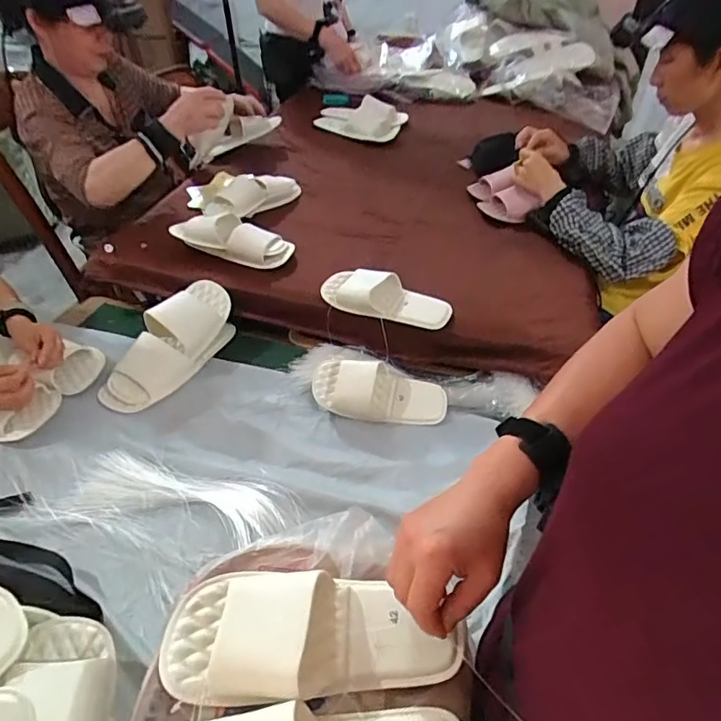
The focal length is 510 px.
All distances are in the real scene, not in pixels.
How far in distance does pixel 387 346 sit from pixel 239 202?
1.683 ft

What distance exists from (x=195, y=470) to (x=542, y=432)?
1.872 feet

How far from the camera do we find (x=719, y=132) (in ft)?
3.343

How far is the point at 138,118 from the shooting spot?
4.883ft

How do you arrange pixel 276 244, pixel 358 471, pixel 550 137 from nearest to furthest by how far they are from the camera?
1. pixel 358 471
2. pixel 276 244
3. pixel 550 137

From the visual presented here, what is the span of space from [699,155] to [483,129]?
74.8 centimetres

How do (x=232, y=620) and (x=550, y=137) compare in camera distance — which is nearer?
(x=232, y=620)

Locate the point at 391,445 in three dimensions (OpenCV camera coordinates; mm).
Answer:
(51, 140, 828)

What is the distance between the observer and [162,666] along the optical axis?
0.388 meters

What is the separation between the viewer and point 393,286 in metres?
0.942

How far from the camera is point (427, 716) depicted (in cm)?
35.8

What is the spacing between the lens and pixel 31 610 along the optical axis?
1.729ft

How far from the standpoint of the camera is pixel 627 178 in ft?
4.247

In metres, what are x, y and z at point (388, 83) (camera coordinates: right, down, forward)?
(0.101, -0.966, 1.854)

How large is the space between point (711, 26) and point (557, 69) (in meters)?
0.874

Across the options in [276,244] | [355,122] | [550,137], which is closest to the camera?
[276,244]

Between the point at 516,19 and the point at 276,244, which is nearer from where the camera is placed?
the point at 276,244

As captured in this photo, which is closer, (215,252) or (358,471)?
(358,471)

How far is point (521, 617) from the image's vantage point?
13.37 inches

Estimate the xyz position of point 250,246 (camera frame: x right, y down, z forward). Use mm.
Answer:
(-215, -220, 1025)

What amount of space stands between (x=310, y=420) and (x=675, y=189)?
0.899 meters

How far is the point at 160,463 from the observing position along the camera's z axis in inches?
31.58

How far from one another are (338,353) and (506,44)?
5.225ft
